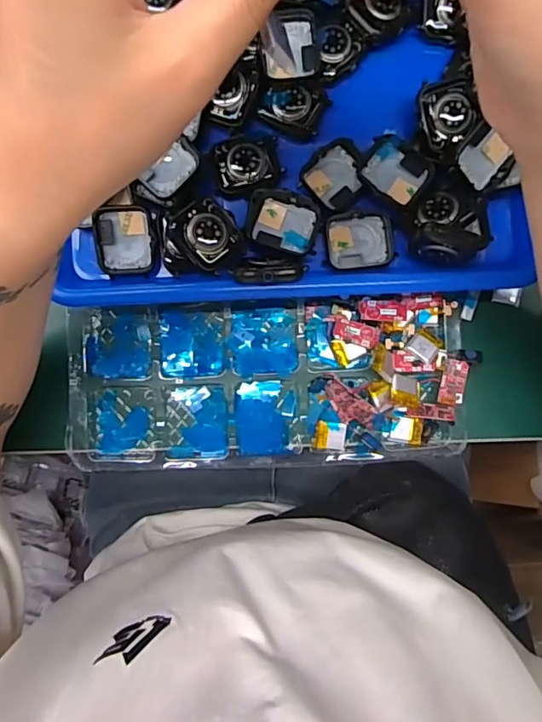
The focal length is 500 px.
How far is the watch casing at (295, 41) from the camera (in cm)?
31.8
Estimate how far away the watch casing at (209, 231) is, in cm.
31.1
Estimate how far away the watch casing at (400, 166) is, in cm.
32.1
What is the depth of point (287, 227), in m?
0.31
